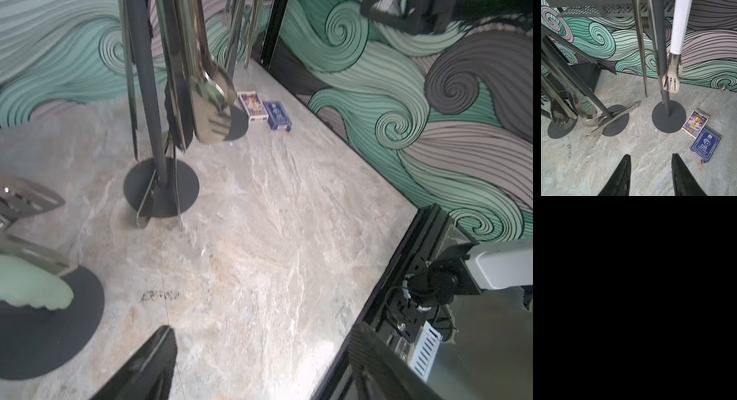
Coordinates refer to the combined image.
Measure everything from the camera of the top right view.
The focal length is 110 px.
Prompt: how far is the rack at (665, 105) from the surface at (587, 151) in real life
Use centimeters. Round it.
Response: About 35 cm, straight-line.

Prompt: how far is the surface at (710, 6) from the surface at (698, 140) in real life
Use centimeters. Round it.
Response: About 38 cm, straight-line.

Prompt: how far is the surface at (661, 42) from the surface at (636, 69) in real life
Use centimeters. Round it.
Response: About 43 cm, straight-line.

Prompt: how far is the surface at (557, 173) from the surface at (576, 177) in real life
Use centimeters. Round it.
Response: About 8 cm, straight-line.

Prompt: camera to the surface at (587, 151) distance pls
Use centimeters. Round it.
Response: It's roughly 45 cm from the lens.

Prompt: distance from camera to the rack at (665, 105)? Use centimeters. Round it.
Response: 38 cm from the camera.

